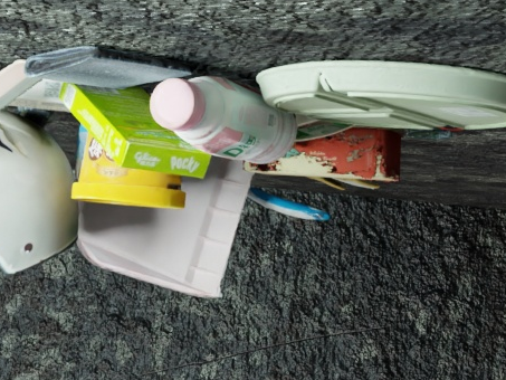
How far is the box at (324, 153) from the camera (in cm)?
114.7
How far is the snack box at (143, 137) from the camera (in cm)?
92.3
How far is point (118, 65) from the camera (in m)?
0.833
